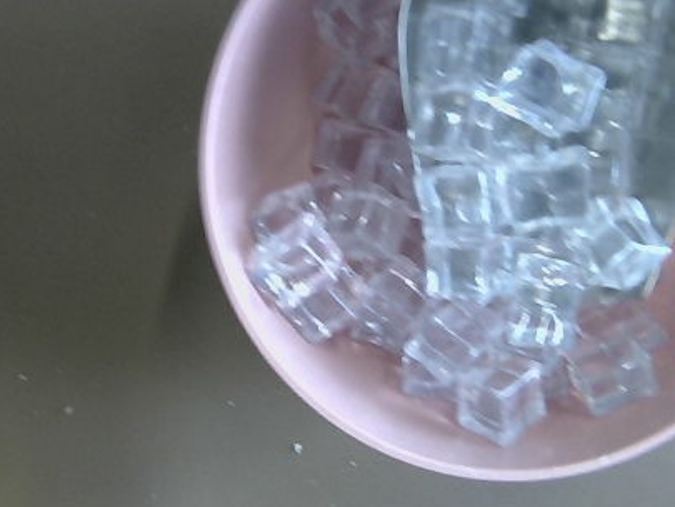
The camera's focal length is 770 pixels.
- Could you check if point x=124, y=372 is closer to the camera than 16 cm? Reply YES or NO.
- NO.
- How far off is point x=560, y=110 from point x=375, y=349? Reply in plain English.
- Around 11.4 cm.
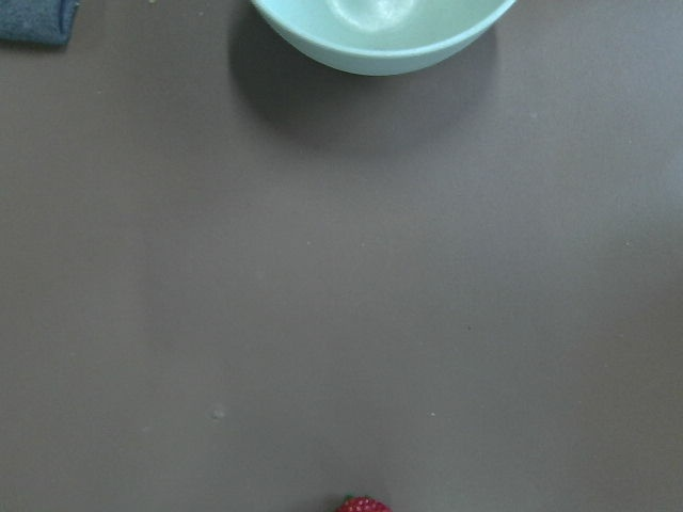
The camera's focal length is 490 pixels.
- Could you check if point x=541, y=85 is closer to the camera than 20 cm? Reply YES or NO.
- NO.
- How far off is point x=541, y=85 from point x=409, y=419? Reply in plain English.
- Around 17.6 cm.
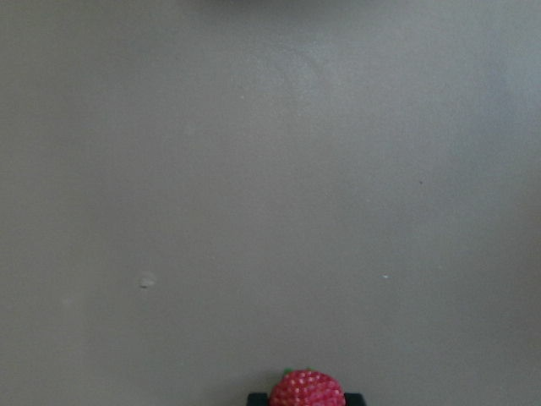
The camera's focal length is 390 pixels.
- Could you check if point x=378, y=13 is closer to the camera than 10 cm? Reply YES or NO.
- NO.
- How far off is point x=34, y=287 from point x=233, y=120? Reply in plain English.
- Around 11.0 cm.
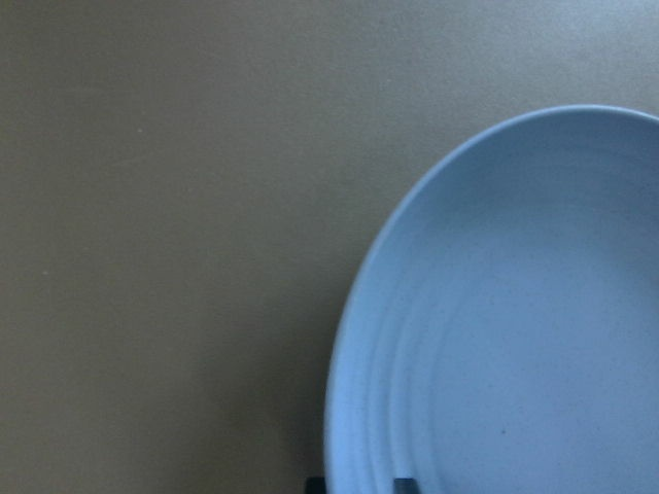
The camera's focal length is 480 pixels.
- Could you check if point x=278, y=126 is closer to the camera than 40 cm? Reply YES or NO.
- YES.
- How far off is point x=499, y=437 from point x=93, y=425? Reply in plain English.
- Around 13.8 cm.
